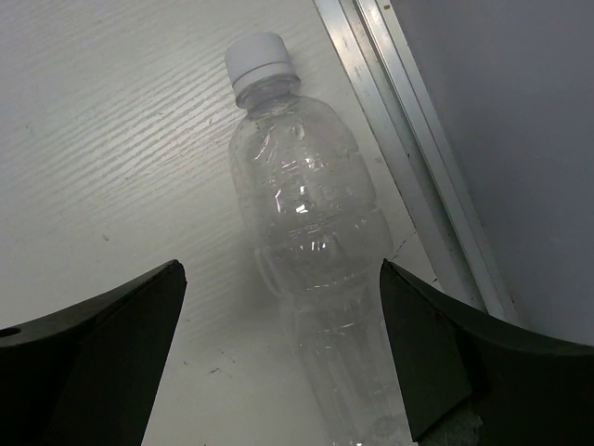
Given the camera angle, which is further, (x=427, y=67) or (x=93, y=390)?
(x=427, y=67)

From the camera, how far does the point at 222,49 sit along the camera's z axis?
0.19 m

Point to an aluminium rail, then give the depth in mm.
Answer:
[418,158], 211 mm

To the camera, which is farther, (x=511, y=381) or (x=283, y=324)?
(x=283, y=324)

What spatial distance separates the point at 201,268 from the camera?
211 millimetres

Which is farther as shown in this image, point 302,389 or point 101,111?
point 302,389

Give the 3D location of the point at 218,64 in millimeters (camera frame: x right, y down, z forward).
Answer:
(-41, -86, 190)

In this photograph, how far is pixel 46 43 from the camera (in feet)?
0.60

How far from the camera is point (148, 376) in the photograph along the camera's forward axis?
11.4 cm

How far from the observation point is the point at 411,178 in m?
0.21

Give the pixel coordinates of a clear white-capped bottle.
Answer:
(311, 223)

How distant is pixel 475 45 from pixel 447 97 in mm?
33

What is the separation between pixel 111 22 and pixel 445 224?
0.22 metres

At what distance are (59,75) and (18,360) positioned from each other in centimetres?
17.7

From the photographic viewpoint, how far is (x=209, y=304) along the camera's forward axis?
215mm

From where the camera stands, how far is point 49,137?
0.629ft

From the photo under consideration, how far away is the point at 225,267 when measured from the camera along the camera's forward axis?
21.1 centimetres

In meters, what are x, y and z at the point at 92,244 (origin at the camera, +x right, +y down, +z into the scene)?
(-0.116, 0.009, 0.204)

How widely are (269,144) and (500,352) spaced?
14.4cm
